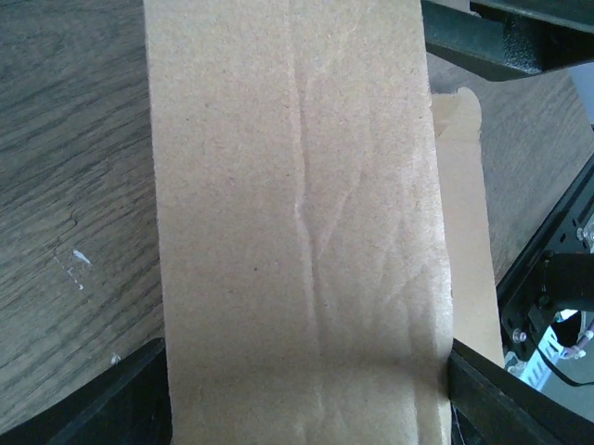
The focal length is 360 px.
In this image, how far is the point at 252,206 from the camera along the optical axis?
0.073 m

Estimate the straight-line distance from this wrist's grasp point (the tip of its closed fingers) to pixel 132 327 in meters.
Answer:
0.167

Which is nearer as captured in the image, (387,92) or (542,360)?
(387,92)

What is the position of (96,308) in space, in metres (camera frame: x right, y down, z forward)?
(-0.121, 0.049, 0.214)

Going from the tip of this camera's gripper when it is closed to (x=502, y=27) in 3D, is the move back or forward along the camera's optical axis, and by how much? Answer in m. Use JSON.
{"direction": "forward", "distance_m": 0.022}

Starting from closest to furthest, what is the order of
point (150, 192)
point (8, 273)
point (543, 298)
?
point (8, 273) → point (150, 192) → point (543, 298)

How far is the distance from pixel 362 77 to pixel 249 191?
34 millimetres

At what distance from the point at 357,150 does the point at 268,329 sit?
4.1 cm

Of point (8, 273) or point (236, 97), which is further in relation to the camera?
point (8, 273)

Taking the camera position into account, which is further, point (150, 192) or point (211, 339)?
point (150, 192)

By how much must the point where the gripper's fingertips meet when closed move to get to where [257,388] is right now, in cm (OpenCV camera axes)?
(-0.9, -0.2, -2.2)

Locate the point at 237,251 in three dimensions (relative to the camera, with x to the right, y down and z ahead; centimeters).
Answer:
(-1.3, 0.5, 7.3)

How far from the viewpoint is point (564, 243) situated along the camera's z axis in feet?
1.463

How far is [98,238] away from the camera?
0.713 feet

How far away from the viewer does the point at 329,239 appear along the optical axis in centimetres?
7.5

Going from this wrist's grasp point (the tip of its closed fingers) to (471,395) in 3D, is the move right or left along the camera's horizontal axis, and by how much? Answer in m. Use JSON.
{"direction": "right", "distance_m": 0.032}

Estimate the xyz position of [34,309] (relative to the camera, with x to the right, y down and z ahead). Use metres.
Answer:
(-0.148, 0.046, 0.200)

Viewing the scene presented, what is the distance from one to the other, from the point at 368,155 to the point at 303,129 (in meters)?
0.014

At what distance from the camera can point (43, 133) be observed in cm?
20.8

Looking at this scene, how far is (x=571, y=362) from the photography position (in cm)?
44.3

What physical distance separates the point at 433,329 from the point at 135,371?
61 mm

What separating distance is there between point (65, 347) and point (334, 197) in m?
0.206

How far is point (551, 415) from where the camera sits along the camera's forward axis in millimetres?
55

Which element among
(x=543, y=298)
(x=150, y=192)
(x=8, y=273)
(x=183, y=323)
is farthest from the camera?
(x=543, y=298)

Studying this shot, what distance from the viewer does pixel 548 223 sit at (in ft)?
1.469

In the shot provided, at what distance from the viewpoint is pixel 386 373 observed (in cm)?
7.5
